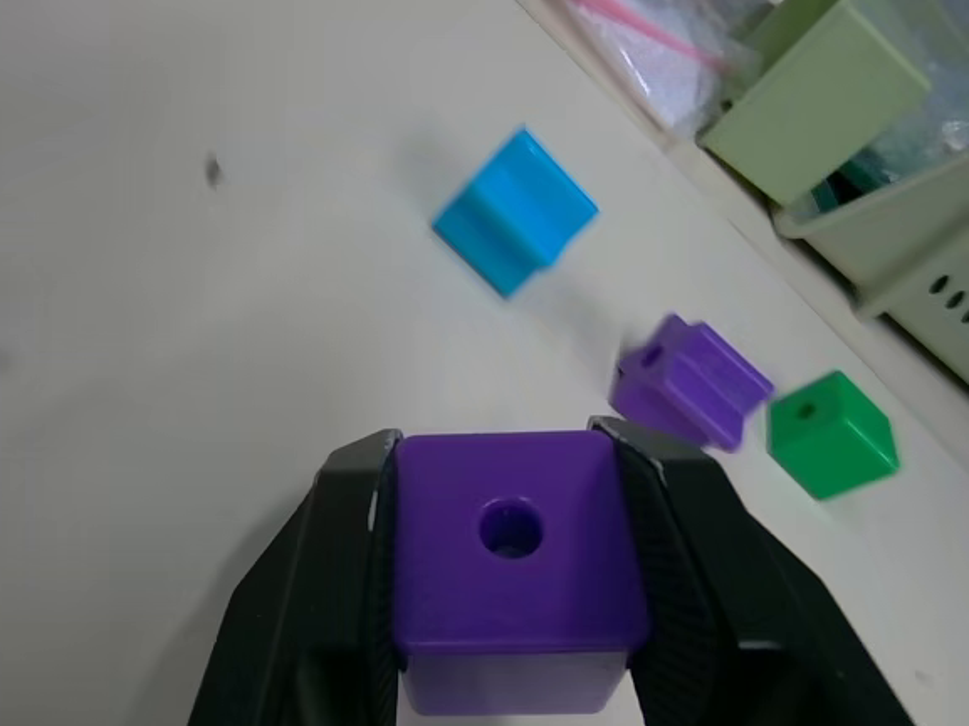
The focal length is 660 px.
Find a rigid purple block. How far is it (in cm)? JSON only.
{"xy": [519, 594], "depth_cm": 7.5}
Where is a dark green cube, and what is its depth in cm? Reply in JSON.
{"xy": [828, 434], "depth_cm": 21.6}
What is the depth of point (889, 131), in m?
0.346
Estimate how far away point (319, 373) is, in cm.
12.8
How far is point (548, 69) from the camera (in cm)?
30.5
